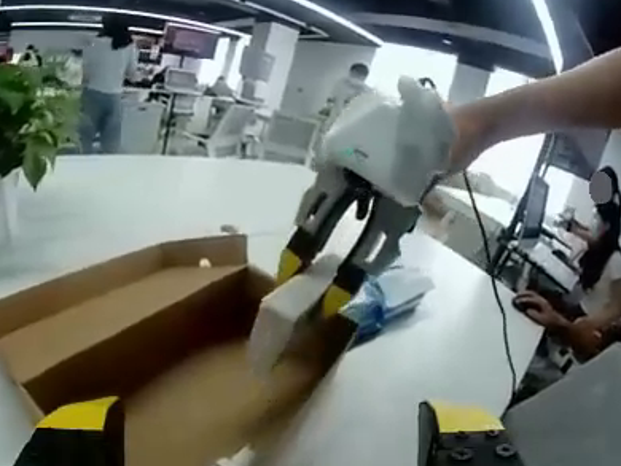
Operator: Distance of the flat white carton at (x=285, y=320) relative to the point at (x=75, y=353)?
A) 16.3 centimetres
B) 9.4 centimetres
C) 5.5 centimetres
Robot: A)
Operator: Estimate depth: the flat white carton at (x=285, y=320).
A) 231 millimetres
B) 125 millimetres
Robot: A)
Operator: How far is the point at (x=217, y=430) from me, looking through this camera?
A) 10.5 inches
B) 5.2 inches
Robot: A)
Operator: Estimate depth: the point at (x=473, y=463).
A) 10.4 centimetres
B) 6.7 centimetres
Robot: B)
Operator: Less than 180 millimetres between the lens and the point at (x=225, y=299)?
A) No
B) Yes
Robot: A)
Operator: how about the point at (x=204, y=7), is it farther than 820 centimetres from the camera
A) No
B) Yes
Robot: A)
